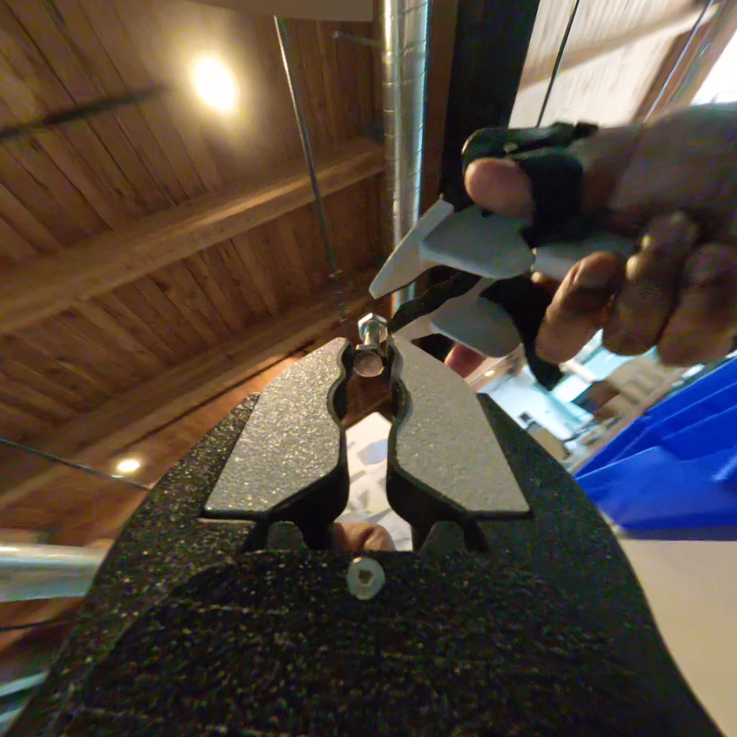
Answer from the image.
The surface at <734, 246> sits 0.11 meters from the camera.
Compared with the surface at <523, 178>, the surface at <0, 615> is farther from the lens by 3.35 meters.
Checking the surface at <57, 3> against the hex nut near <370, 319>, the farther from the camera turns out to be the surface at <57, 3>.
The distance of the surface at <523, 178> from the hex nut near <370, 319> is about 0.09 meters.
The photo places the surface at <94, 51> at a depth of 1.49 meters.
